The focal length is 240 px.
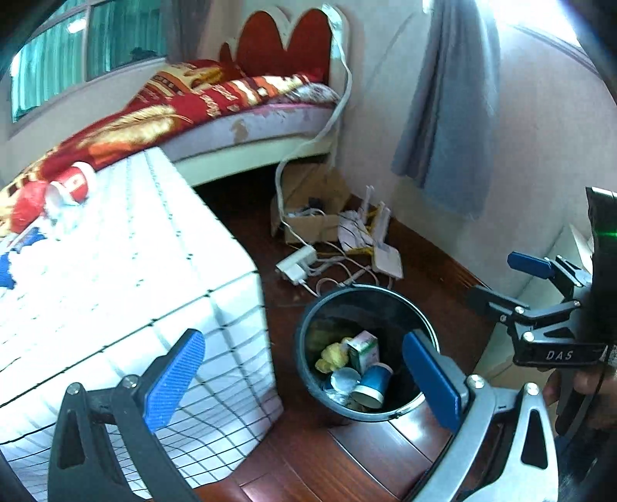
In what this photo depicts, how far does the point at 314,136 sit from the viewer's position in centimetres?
83.4

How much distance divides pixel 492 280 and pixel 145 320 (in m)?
0.920

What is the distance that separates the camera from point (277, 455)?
380 millimetres

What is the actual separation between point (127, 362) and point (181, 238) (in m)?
0.114

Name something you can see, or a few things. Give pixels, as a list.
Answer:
- red-and-white paper cup [73, 184]

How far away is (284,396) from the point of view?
486 millimetres

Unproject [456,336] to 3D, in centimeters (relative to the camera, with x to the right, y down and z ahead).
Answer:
(48.4, 22.8, 59.4)

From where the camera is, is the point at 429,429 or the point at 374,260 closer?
the point at 429,429

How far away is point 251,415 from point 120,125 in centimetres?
76.3

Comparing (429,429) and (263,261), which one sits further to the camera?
(263,261)

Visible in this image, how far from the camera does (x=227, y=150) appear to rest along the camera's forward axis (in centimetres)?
65.6

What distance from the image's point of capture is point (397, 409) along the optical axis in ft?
0.838

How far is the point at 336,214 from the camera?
844 millimetres

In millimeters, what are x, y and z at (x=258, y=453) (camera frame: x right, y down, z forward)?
(-92, 406, 376)

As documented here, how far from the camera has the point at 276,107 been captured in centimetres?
66.1

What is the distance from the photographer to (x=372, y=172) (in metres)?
0.882

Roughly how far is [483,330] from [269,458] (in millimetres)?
748
